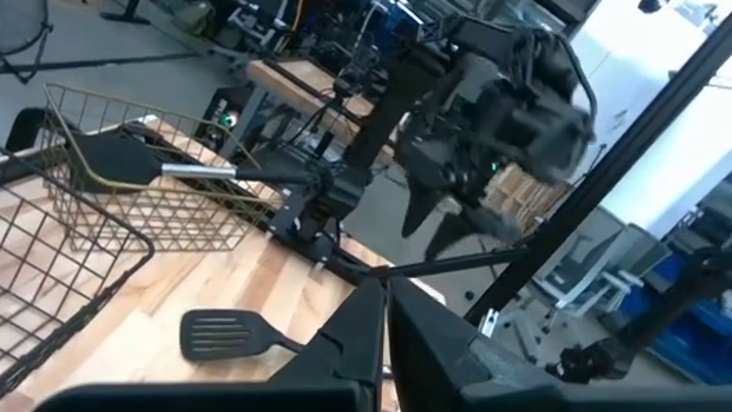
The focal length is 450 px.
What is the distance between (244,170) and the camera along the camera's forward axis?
0.682 meters

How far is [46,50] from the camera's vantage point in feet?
9.332

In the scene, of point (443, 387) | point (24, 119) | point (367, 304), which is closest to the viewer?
point (443, 387)

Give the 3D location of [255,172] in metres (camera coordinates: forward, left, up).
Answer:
(0.689, 0.172, 0.052)

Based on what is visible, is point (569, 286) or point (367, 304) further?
point (569, 286)

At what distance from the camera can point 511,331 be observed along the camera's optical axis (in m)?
3.278

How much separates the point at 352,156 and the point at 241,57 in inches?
182.14

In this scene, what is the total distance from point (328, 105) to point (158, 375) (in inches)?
67.47

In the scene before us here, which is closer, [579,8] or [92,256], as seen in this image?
[92,256]

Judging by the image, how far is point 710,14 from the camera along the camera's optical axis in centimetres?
403.4

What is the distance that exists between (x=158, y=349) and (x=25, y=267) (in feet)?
0.540

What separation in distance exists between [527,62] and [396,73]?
26.4cm

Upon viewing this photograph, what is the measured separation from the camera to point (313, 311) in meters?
0.696

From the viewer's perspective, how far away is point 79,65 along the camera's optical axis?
2.938m

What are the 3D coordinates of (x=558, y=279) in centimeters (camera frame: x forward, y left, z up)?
(314.6, -133.2, -51.6)

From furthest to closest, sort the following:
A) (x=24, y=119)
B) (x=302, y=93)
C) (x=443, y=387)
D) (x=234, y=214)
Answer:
1. (x=302, y=93)
2. (x=234, y=214)
3. (x=24, y=119)
4. (x=443, y=387)

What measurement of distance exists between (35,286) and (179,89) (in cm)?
355.7

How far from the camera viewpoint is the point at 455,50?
643 mm

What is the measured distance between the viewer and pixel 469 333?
74 millimetres

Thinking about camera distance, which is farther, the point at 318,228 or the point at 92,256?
the point at 318,228

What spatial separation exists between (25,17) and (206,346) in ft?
9.009

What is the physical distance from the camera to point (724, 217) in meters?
4.350

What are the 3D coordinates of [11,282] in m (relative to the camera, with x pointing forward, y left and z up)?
(0.433, 0.360, -0.078)
